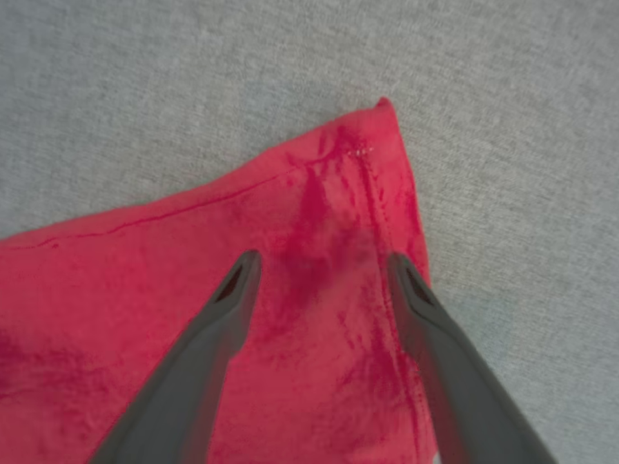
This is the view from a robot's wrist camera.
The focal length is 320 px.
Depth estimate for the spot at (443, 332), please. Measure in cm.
Approximately 7.6cm
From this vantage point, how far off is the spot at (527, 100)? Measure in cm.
Approximately 11.6cm
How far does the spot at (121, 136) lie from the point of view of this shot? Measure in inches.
Approximately 4.6in
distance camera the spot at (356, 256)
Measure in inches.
Approximately 4.7in
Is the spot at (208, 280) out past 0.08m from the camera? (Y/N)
Y
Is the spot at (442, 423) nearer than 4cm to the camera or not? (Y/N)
N
